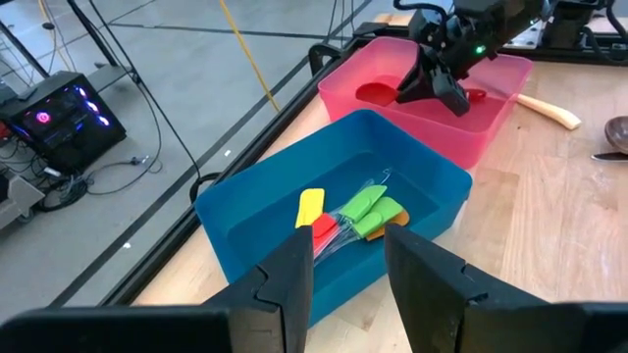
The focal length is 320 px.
Q: Find the depth of the surface at x=389, y=235.
A: 0.3 ft
Q: The surface at x=208, y=108 is how far from the camera?
A: 7.6 ft
Q: Going by depth from the camera, is the surface at x=78, y=204 the nearer one relative to the surface at x=121, y=126? True or false?
A: True
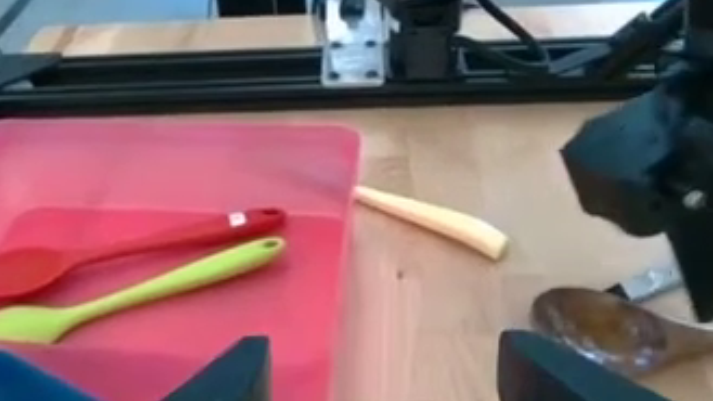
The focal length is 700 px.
Q: Find the depth of the surface at x=534, y=230.
A: 1.5 ft
Q: The surface at x=239, y=324 is how far from the camera?
A: 1.3 ft
Q: Going by depth from the camera, is the surface at x=610, y=200 the nearer one relative to the surface at x=131, y=187? True or false?
A: True
